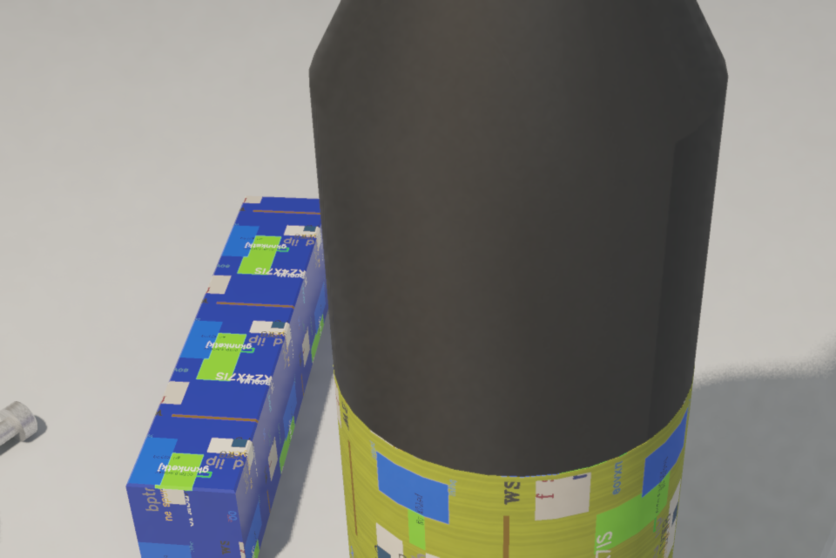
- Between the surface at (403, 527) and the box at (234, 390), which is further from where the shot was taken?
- the box at (234, 390)
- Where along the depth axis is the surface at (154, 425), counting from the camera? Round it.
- 47 centimetres
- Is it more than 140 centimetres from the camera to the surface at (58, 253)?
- no
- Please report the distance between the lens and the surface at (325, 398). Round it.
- 55 centimetres
